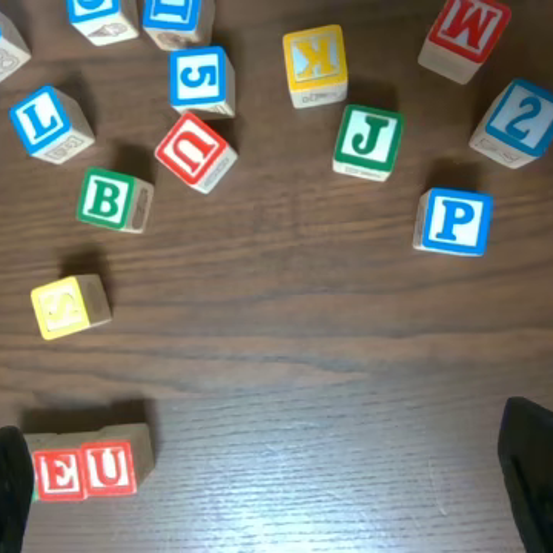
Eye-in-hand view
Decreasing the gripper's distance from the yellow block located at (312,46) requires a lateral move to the right.
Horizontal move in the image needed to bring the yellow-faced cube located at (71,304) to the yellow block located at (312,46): right.
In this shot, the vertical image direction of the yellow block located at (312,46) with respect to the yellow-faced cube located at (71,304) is up.
